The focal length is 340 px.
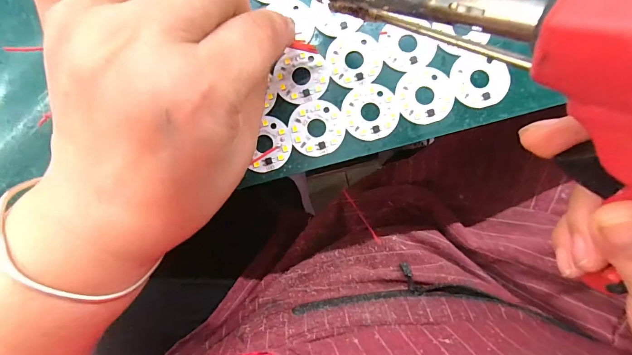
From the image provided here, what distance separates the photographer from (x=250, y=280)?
299 mm

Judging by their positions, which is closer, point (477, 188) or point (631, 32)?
point (631, 32)

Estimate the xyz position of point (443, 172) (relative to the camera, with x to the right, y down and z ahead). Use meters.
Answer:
(0.121, -0.005, 0.327)

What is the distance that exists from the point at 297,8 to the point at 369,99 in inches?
2.66

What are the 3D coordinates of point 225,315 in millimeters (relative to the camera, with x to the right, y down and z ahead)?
(-73, 111, 276)

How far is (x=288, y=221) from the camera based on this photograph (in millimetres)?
375

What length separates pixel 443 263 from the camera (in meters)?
0.263

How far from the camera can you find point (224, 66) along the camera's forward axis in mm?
122

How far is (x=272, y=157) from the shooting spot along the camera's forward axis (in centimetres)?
19.3

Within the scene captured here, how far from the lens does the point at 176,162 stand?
124 millimetres

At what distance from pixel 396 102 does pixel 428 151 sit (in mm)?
161

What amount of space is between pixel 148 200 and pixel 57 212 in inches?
1.58

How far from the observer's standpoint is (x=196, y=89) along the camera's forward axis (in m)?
0.115

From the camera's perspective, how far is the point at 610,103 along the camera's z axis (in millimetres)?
97

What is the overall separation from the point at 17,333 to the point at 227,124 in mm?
122

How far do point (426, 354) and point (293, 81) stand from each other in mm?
156

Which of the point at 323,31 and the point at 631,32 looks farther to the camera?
the point at 323,31

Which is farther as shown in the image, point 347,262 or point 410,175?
point 410,175

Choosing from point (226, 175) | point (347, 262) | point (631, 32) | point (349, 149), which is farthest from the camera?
point (347, 262)

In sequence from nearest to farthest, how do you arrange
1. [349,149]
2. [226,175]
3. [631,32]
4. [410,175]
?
[631,32]
[226,175]
[349,149]
[410,175]

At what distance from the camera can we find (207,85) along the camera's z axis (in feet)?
0.386

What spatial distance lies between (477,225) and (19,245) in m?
0.298

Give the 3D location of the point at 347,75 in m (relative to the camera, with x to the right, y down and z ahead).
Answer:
(0.017, -0.057, 0.192)
